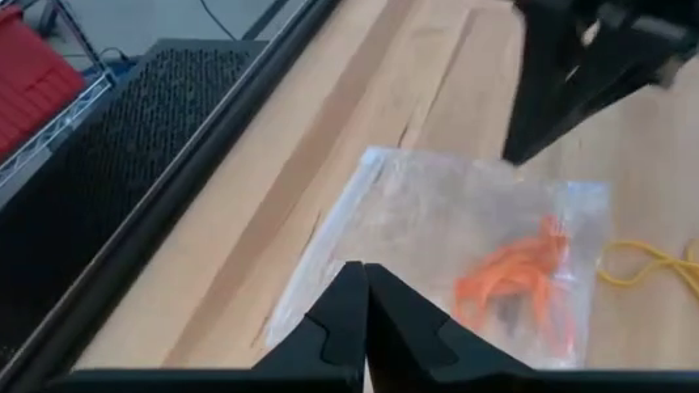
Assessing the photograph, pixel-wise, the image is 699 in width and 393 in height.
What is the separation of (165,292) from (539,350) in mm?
217

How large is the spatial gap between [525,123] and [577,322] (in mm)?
105

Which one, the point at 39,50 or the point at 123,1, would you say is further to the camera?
the point at 123,1

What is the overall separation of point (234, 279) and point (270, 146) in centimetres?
11.9

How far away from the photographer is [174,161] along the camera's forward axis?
312 millimetres

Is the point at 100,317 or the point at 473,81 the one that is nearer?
the point at 100,317

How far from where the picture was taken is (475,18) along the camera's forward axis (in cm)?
41.1

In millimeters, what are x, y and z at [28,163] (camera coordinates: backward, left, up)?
(-932, 739, 77)

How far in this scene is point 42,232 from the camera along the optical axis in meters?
0.51

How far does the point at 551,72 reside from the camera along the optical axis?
0.675 feet

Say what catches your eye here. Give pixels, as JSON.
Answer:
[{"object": "clear zip bag", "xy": [430, 220]}]

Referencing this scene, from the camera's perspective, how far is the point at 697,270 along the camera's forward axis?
0.23 meters

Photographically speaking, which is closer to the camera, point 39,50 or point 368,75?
point 368,75

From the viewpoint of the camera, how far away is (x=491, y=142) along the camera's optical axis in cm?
30.8

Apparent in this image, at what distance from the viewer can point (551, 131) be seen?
0.21 meters

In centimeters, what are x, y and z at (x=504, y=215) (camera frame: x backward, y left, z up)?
(-26.6, -9.5, -1.2)

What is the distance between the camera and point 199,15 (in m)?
2.09

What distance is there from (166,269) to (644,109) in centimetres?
34.7
